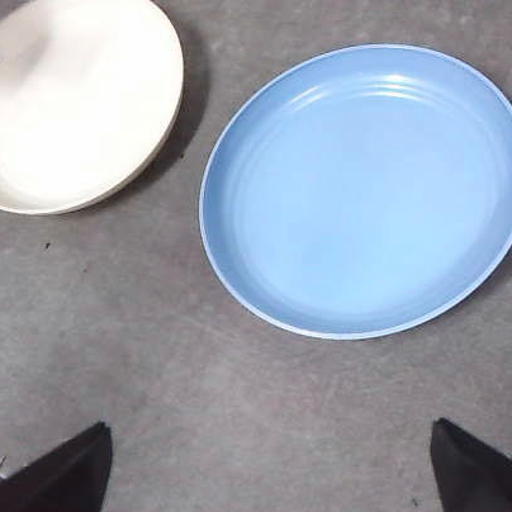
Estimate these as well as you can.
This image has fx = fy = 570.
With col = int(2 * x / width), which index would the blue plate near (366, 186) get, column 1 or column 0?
column 1

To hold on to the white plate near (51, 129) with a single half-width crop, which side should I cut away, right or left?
right

